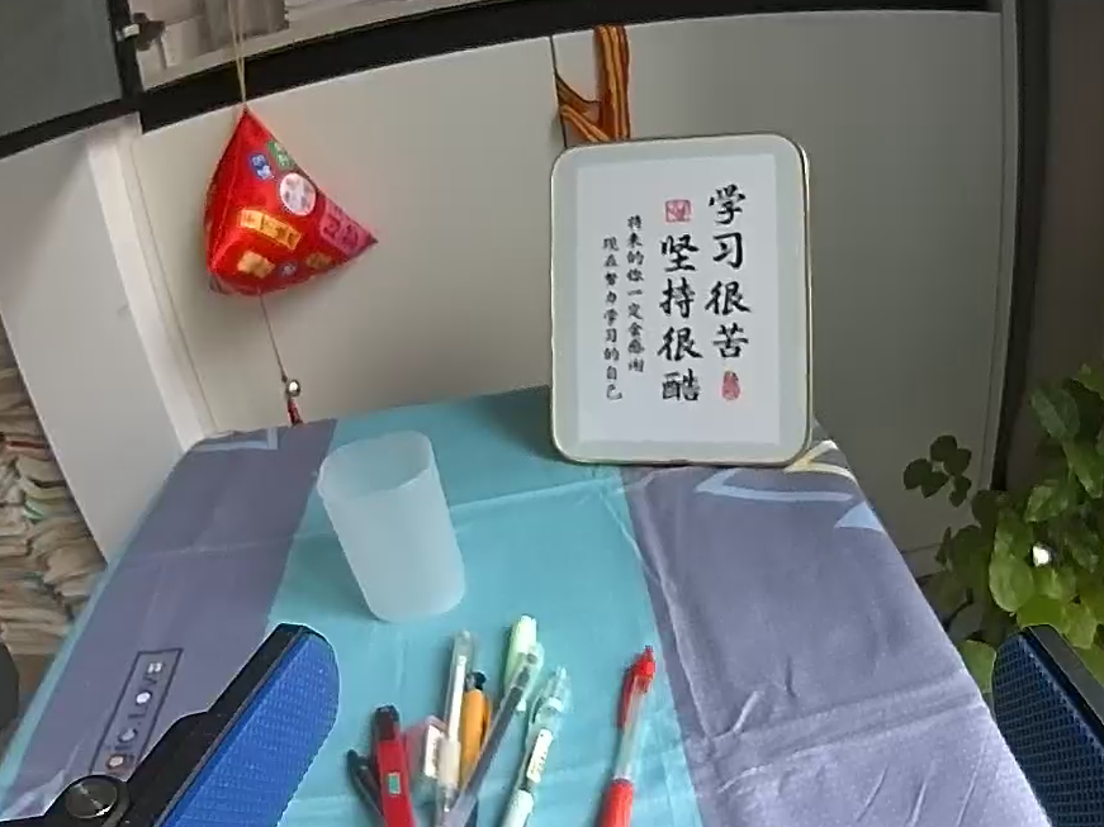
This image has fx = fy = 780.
Query: If the photo is rotated 180 degrees, on which side of the translucent white cup near (416, 541) does the red pen near (612, 826) appear, right or left?
Result: left
Query: If this image were displayed normally, would the red pyramid ornament near (275, 226) show up on the left or right half?
Result: left
Query: From the camera's view, which of right or left makes the statement 'the red pen near (612, 826) lies to the ___ of the translucent white cup near (416, 541)' true?
Result: right
Query: Pulled directly away from the camera, would the red pyramid ornament near (275, 226) lead the way ahead of the red pen near (612, 826)?
Result: yes
Query: To get the red pyramid ornament near (275, 226) out of the picture by the longest sideways route, do I slide it right or left?
Result: right
